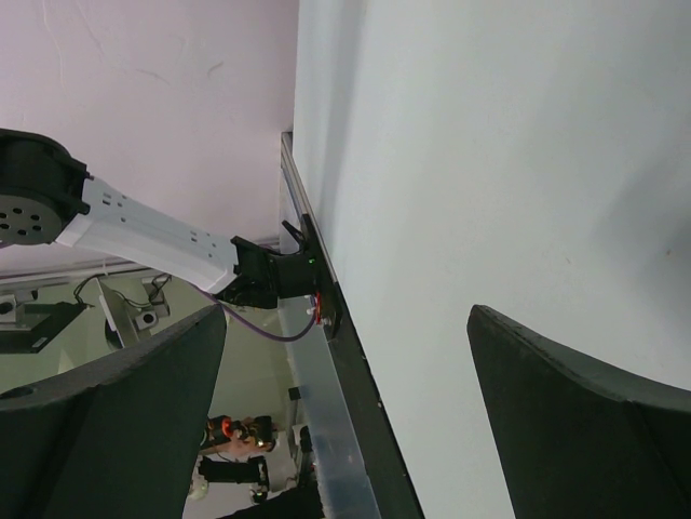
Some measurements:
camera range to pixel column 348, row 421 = 58.1 cm
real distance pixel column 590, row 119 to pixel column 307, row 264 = 47.9 cm
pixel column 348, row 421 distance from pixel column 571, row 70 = 51.4 cm
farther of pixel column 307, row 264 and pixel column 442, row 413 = pixel column 307, row 264
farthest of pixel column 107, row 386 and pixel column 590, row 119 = pixel column 590, row 119
